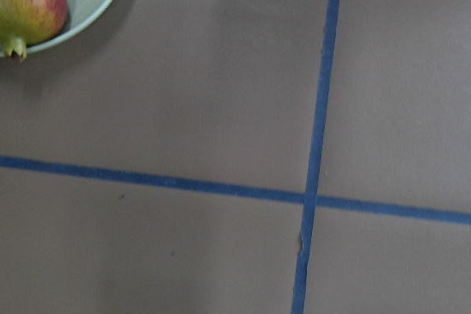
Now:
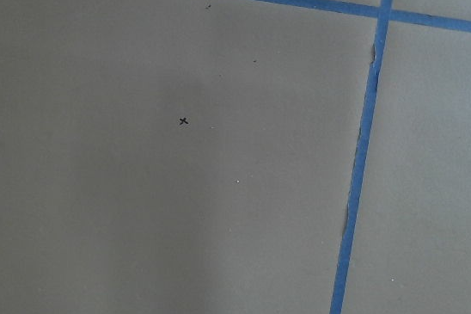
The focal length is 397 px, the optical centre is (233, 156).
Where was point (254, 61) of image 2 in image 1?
[172, 254]
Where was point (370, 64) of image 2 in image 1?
[298, 254]
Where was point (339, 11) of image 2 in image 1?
[261, 198]
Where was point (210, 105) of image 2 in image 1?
[124, 304]
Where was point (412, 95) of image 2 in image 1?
[344, 286]
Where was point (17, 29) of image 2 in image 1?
out of view
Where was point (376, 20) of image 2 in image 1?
[302, 206]
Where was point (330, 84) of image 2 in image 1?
[255, 278]
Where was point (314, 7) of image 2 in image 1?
[235, 194]
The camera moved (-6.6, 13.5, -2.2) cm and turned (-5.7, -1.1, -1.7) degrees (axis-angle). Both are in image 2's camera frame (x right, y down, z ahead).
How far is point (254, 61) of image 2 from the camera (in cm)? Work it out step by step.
Same point in image 1: (172, 254)
Lens distortion: small
With the camera's turn undone = (172, 254) rotated by (5.7, 1.1, 1.7) degrees = (179, 211)
Disparity in y = 211 - 61 = 150 px
Pixels from centre = 211 - 156 = 55 px
Depth = (focal length · move down - pixels from centre · move ahead) / disparity = (397 · 13.5 - 55 · (-2.2)) / 150 = (5359.5 - (-121)) / 150 = 5480.5 / 150 = 36.5 cm
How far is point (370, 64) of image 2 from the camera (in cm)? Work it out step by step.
Same point in image 1: (298, 254)
Lens distortion: small
With the camera's turn undone = (298, 254) rotated by (5.7, 1.1, 1.7) degrees = (302, 215)
Disparity in y = 215 - 64 = 151 px
Pixels from centre = 215 - 156 = 59 px
Depth = (focal length · move down - pixels from centre · move ahead) / disparity = (397 · 13.5 - 59 · (-2.2)) / 151 = (5359.5 - (-129.8)) / 151 = 5489.3 / 151 = 36.4 cm
